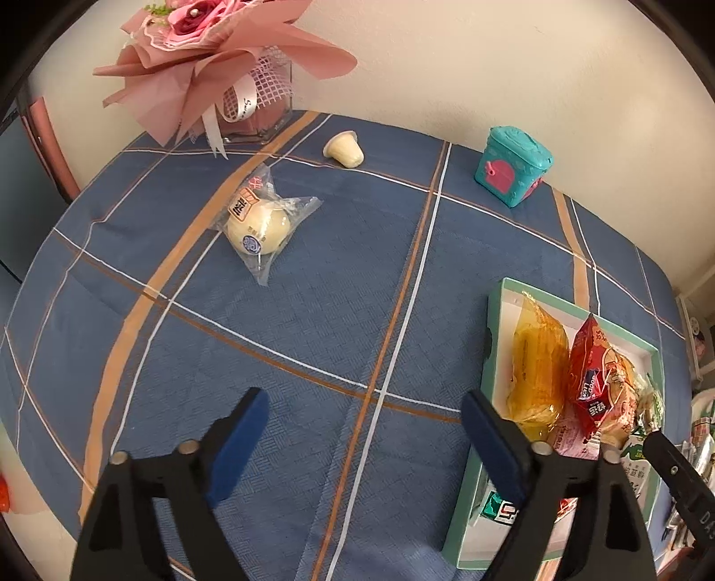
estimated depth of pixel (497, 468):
7.1 cm
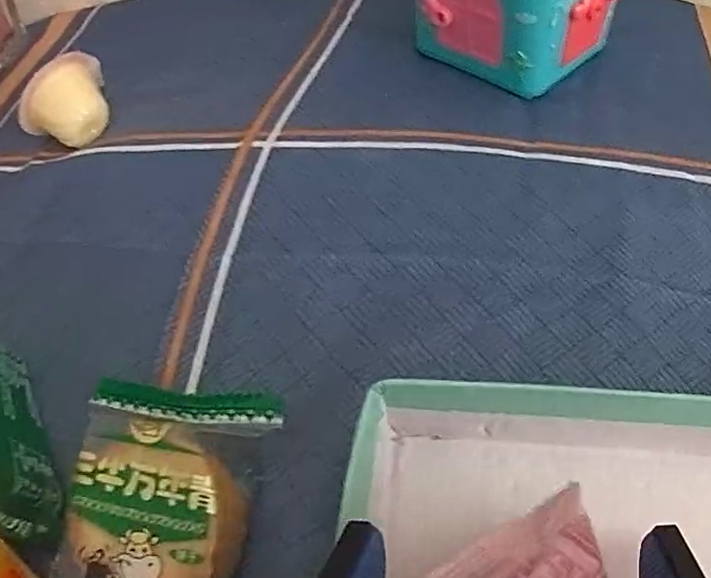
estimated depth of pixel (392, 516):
15.2 cm
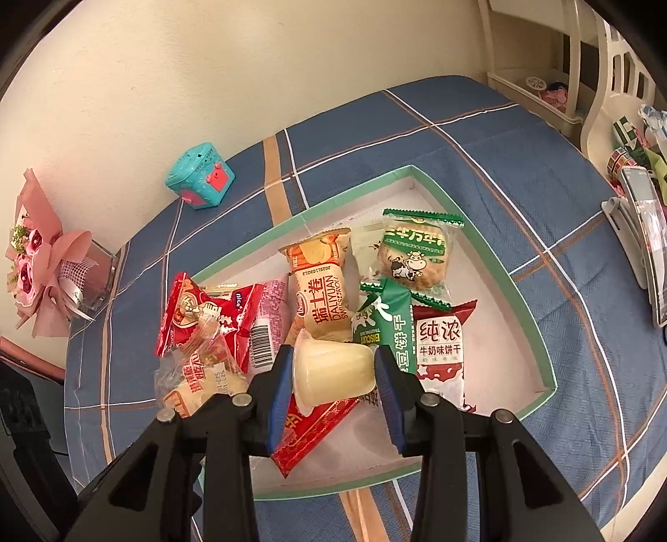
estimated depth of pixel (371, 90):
37.2 cm
